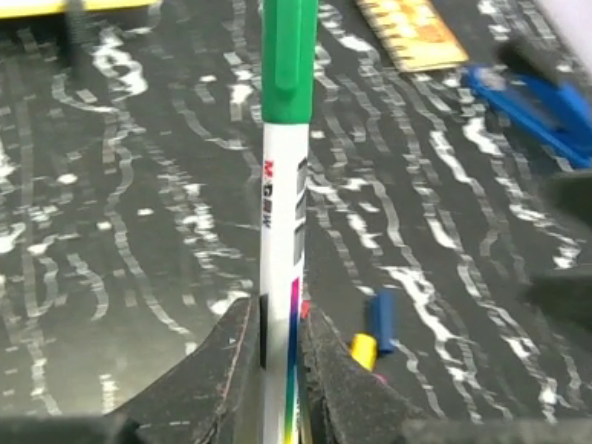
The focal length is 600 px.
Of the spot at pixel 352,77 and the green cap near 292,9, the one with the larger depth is the spot at pixel 352,77.
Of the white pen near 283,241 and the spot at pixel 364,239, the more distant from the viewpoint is the spot at pixel 364,239.
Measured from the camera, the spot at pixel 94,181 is 35.8 centimetres away.
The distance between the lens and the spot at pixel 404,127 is 50.5 centimetres.
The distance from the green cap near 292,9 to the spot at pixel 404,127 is 39.7 centimetres.
